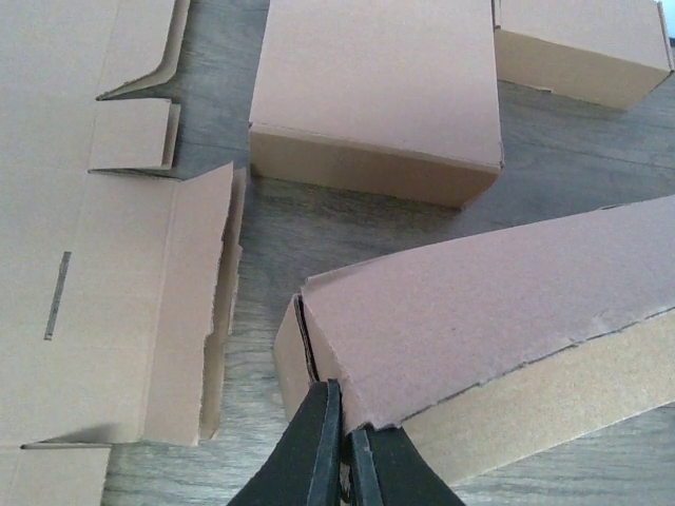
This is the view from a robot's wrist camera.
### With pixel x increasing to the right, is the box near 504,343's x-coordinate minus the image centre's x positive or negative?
positive

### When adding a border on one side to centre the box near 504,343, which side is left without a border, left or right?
left

